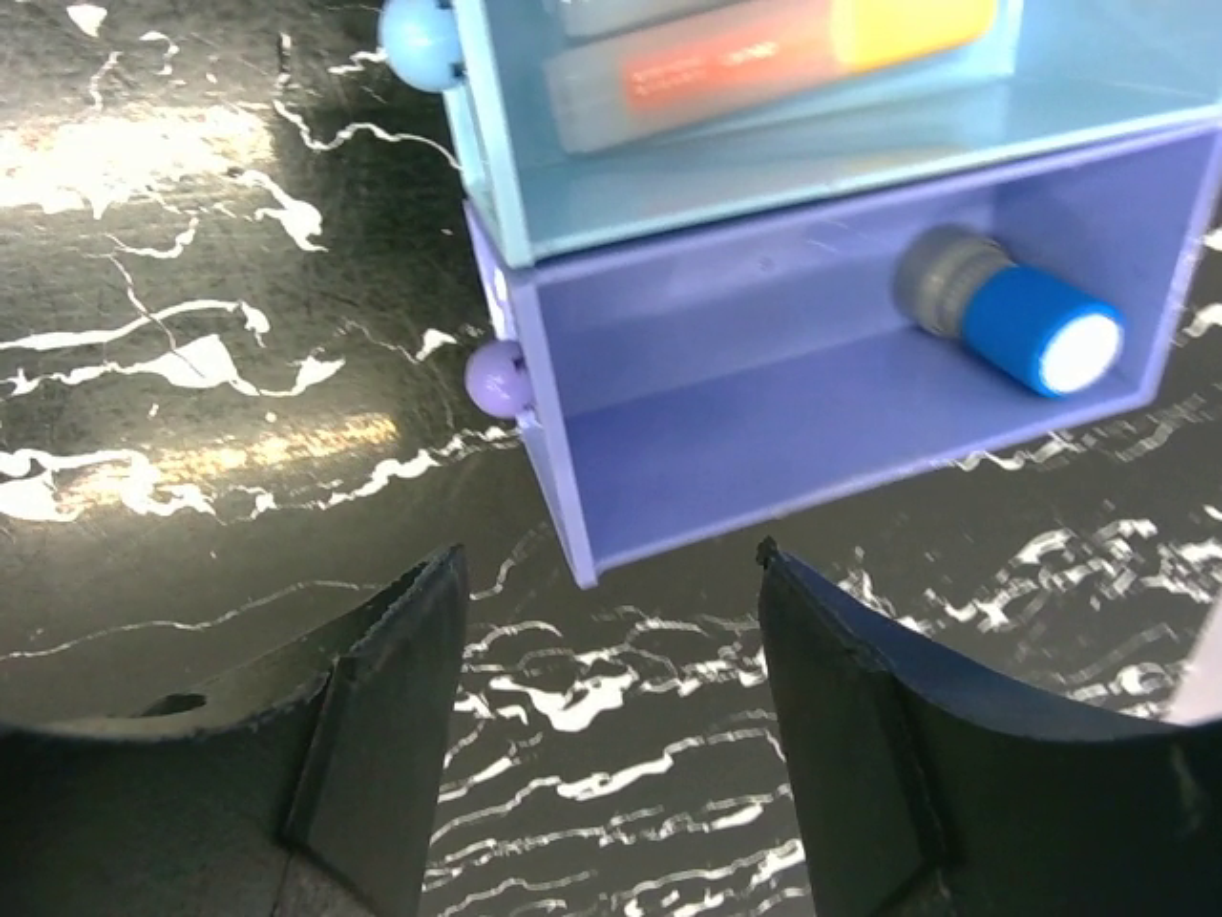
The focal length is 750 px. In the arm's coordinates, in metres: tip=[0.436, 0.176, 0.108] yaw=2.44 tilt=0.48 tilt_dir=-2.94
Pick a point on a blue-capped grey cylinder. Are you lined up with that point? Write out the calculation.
Blue-capped grey cylinder: pixel (1012, 316)
Where the gripper would land: (584, 517)
Offset right in the picture ≈ 0.126 m
Offset up in the picture ≈ 0.027 m
Picture right, in the arm's axes = (cos(yaw), sin(yaw)) = (cos(2.44), sin(2.44)) = (-0.764, 0.645)
Picture up, in the arm's axes = (-sin(yaw), cos(yaw)) = (-0.645, -0.764)
Move = offset right * picture right + offset up * picture up = 0.126 * (-0.764, 0.645) + 0.027 * (-0.645, -0.764) = (-0.114, 0.061) m
New position = tip + move = (0.436, 0.176) + (-0.114, 0.061) = (0.322, 0.237) m
Distance to move = sqrt((-0.114)^2 + 0.061^2) = 0.129 m
Lined up (within 0.02 m)? 0.129 >= 0.02, so no
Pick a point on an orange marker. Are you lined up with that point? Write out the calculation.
Orange marker: pixel (802, 42)
Where the gripper would land: (584, 517)
Offset right in the picture ≈ 0.073 m
Offset up in the picture ≈ 0.092 m
Picture right, in the arm's axes = (cos(yaw), sin(yaw)) = (cos(2.44), sin(2.44)) = (-0.764, 0.645)
Picture up, in the arm's axes = (-sin(yaw), cos(yaw)) = (-0.645, -0.764)
Move = offset right * picture right + offset up * picture up = 0.073 * (-0.764, 0.645) + 0.092 * (-0.645, -0.764) = (-0.115, -0.023) m
New position = tip + move = (0.436, 0.176) + (-0.115, -0.023) = (0.321, 0.153) m
Distance to move = sqrt((-0.115)^2 + (-0.023)^2) = 0.117 m
Lined up (within 0.02 m)? 0.117 >= 0.02, so no
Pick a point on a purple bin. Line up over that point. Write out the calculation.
Purple bin: pixel (764, 409)
Where the gripper would land: (584, 517)
Offset right in the picture ≈ 0.068 m
Offset up in the picture ≈ -0.004 m
Picture right, in the arm's axes = (cos(yaw), sin(yaw)) = (cos(2.44), sin(2.44)) = (-0.764, 0.645)
Picture up, in the arm's axes = (-sin(yaw), cos(yaw)) = (-0.645, -0.764)
Move = offset right * picture right + offset up * picture up = 0.068 * (-0.764, 0.645) + (-0.004) * (-0.645, -0.764) = (-0.049, 0.047) m
New position = tip + move = (0.436, 0.176) + (-0.049, 0.047) = (0.387, 0.223) m
Distance to move = sqrt((-0.049)^2 + 0.047^2) = 0.068 m
Lined up before moving (within 0.02 m)? 0.068 >= 0.02, so no
